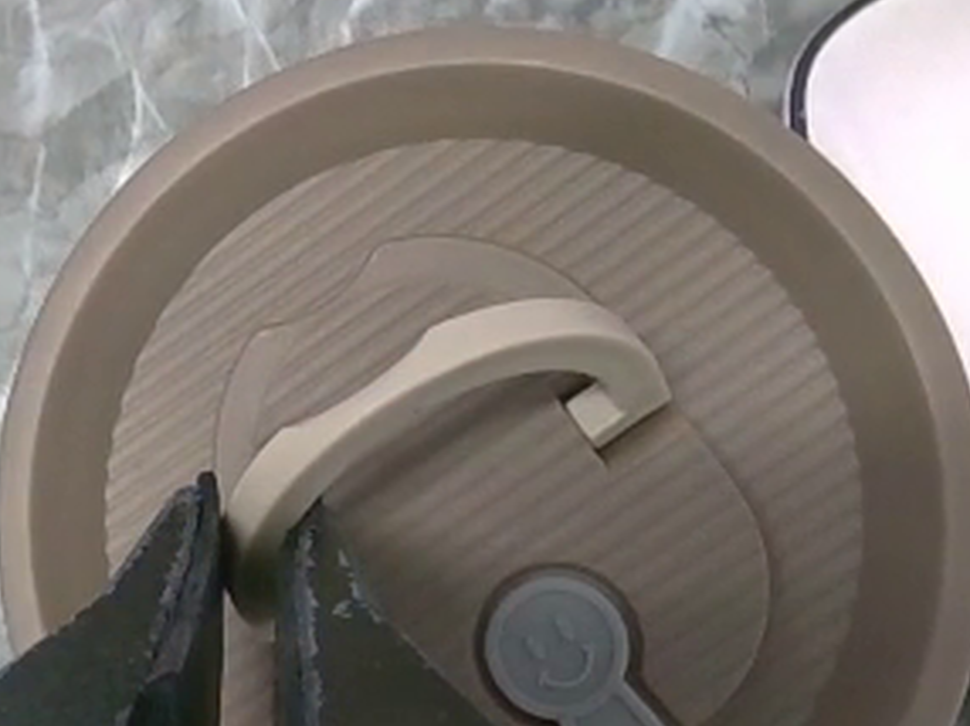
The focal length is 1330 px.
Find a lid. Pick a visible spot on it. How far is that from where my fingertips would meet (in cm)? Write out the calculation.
Where the fingertips would meet: at (261, 526), depth ~ 14.9 cm
Lid: at (608, 374), depth ~ 14.9 cm
Forward = object depth - fingertip depth = 14.9 - 14.9 = 0.0 cm
Right of the fingertips ~ 3.9 cm
Down from the fingertips ~ -1.7 cm
Straight-line distance = sqrt(forward**2 + right**2 + down**2) = sqrt(0.0**2 + 3.9**2 + (-1.7)**2) = 4.3 cm
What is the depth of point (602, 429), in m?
0.154
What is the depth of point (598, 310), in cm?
15.0
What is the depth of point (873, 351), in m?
0.153
